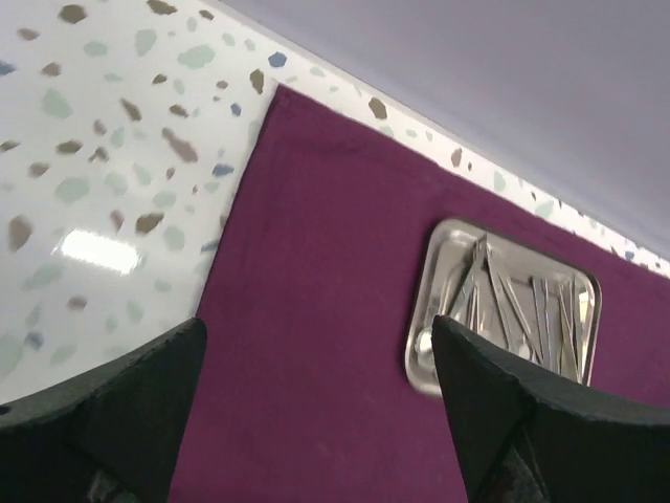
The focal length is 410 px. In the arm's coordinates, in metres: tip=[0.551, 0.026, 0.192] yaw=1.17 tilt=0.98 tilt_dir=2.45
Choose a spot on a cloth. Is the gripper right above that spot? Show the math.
Cloth: pixel (308, 413)
Spot straight below the gripper: (237, 302)
Offset right in the picture ≈ 0.057 m
Offset up in the picture ≈ -0.088 m
Picture right, in the arm's axes = (cos(yaw), sin(yaw)) = (cos(1.17), sin(1.17)) = (0.390, 0.921)
Picture up, in the arm's axes = (-sin(yaw), cos(yaw)) = (-0.921, 0.390)
Move = offset right × picture right + offset up × picture up = 0.057 × (0.390, 0.921) + (-0.088) × (-0.921, 0.390) = (0.103, 0.018) m
Target = tip + move = (0.551, 0.026) + (0.103, 0.018) = (0.654, 0.044) m
Length of the move = √(0.103² + 0.018²) = 0.105 m
Lined up (within 0.02 m)? 0.105 ≥ 0.02, so no
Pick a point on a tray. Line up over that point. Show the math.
Tray: pixel (454, 238)
Spot straight below the gripper: (237, 302)
Offset right in the picture ≈ 0.204 m
Offset up in the picture ≈ 0.058 m
Picture right, in the arm's axes = (cos(yaw), sin(yaw)) = (cos(1.17), sin(1.17)) = (0.390, 0.921)
Picture up, in the arm's axes = (-sin(yaw), cos(yaw)) = (-0.921, 0.390)
Move = offset right × picture right + offset up × picture up = 0.204 × (0.390, 0.921) + 0.058 × (-0.921, 0.390) = (0.026, 0.211) m
Target = tip + move = (0.551, 0.026) + (0.026, 0.211) = (0.577, 0.237) m
Length of the move = √(0.026² + 0.211²) = 0.213 m
Lined up before moving (within 0.02 m)? 0.213 ≥ 0.02, so no
